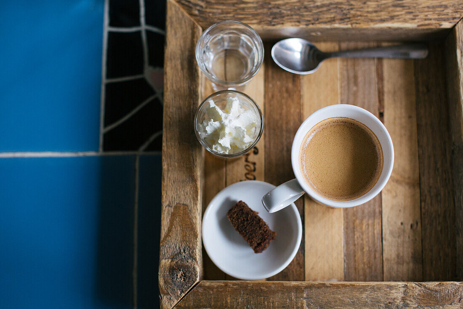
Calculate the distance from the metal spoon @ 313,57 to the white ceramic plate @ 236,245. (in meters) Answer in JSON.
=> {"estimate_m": 0.182}
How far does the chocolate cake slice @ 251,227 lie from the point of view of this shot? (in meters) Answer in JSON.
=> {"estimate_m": 0.355}
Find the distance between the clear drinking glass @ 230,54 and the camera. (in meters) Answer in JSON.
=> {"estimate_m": 0.384}
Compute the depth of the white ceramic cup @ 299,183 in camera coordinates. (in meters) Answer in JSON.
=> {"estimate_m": 0.315}
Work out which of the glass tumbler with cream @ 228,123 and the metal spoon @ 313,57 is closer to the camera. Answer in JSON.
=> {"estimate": "glass tumbler with cream"}
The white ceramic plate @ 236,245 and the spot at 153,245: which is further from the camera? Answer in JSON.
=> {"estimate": "spot at 153,245"}
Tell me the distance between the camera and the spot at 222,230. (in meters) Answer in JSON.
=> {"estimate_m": 0.363}
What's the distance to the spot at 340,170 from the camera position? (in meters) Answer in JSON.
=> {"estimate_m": 0.340}
